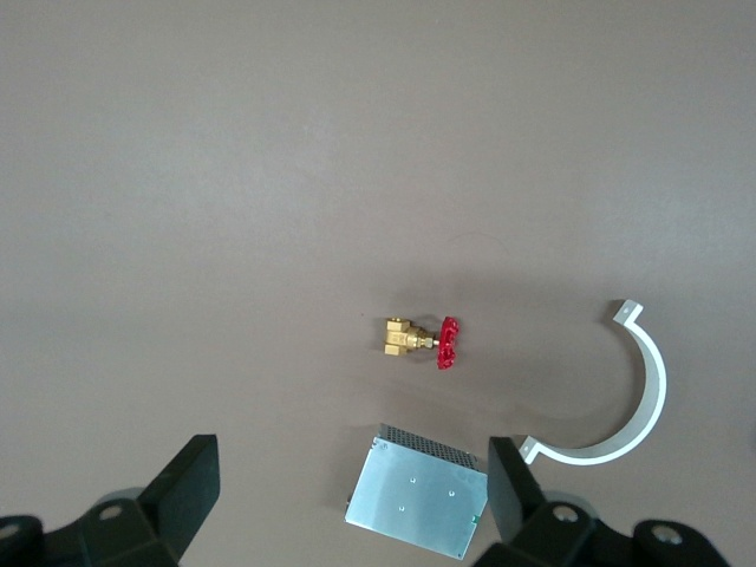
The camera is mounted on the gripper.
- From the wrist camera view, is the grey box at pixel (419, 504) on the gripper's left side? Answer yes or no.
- No.
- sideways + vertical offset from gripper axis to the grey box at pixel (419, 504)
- Move 4.8 cm to the right and 18.3 cm down.
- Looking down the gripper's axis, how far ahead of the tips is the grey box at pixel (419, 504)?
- 28.3 cm in the pointing direction.
